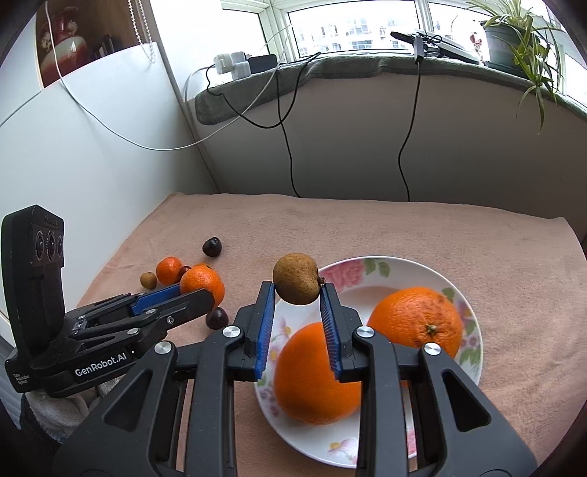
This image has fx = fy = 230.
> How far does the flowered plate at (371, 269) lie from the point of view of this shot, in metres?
Around 0.200 metres.
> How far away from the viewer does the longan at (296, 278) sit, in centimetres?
About 11.6 centimetres.
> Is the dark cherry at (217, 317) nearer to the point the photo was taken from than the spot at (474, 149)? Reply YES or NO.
YES
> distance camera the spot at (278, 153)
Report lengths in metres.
Estimated at 0.466 metres.
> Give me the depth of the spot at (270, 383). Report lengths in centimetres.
Maybe 14.4 centimetres.
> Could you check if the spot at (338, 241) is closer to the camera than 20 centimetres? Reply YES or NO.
NO
